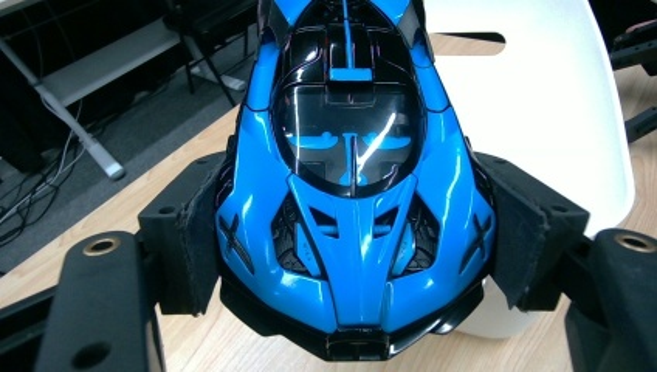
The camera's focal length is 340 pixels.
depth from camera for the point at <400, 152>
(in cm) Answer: Estimated at 8.5 cm.
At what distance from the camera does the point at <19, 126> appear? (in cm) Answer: Maybe 155.8 cm.
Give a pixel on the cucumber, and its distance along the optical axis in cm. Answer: I don't see a cucumber.
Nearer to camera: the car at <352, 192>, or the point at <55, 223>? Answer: It looks like the car at <352, 192> is nearer.
